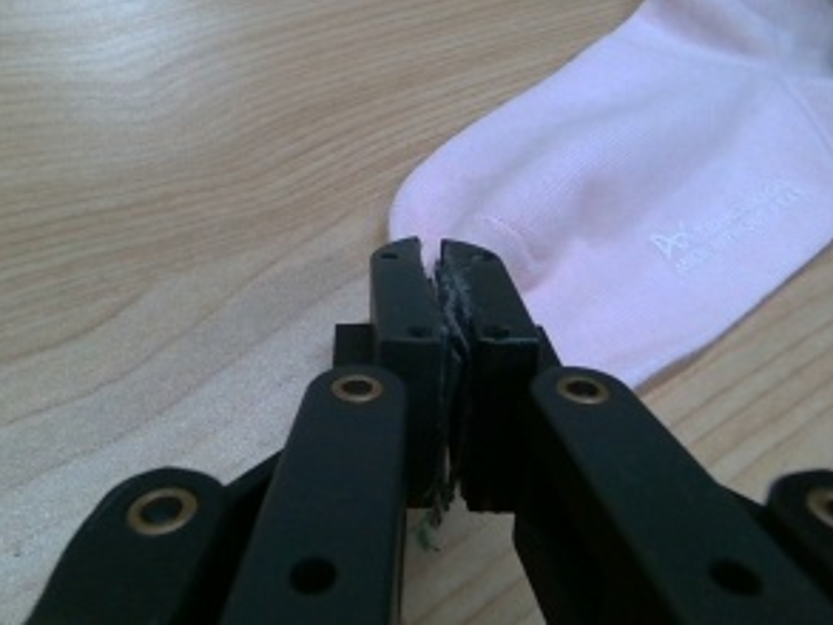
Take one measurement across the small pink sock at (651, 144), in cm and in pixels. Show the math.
Real size ~ 7.4 cm
Opposite edges: (581, 57), (767, 290)
Size in the image = sqrt((767 - 581)**2 + (290 - 57)**2) = 298 px
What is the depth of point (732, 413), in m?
0.120
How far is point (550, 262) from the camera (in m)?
0.116
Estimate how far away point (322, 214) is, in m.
0.123
